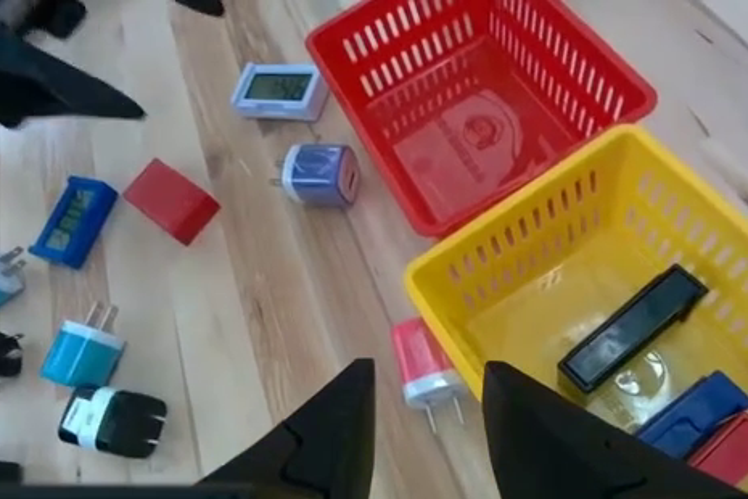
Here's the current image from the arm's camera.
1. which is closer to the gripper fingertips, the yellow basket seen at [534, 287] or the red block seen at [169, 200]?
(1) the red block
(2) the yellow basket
(2) the yellow basket
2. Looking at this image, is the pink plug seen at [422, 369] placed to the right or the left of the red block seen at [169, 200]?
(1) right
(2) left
(1) right
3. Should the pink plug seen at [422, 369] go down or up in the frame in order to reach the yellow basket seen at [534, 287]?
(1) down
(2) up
(2) up
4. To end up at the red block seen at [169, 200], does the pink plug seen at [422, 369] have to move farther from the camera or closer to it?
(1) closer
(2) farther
(2) farther
